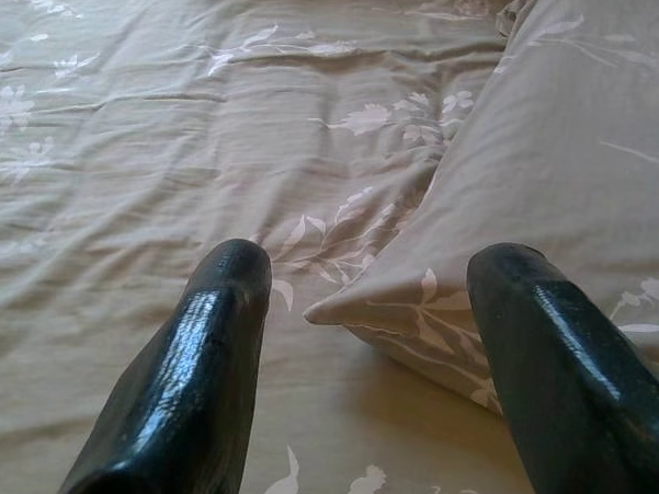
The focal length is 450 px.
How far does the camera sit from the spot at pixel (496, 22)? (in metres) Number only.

0.68

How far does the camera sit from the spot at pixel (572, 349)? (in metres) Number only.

0.06

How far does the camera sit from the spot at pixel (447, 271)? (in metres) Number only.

0.29

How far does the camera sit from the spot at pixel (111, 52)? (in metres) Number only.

0.61

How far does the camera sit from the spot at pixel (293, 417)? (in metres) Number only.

0.32

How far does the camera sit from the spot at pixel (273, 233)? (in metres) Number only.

0.43

